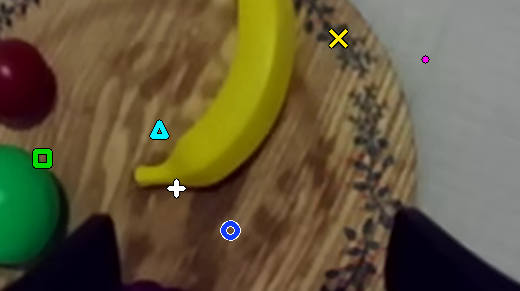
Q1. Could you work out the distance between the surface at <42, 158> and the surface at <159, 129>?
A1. ~8.3 cm

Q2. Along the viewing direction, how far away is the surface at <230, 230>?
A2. ~32.5 cm

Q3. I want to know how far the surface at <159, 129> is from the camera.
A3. ~34.5 cm

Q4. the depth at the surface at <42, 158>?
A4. ~34.7 cm

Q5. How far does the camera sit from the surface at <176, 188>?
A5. ~33.4 cm

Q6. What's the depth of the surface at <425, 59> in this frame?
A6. ~33.1 cm

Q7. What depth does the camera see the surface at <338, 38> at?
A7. ~34.2 cm

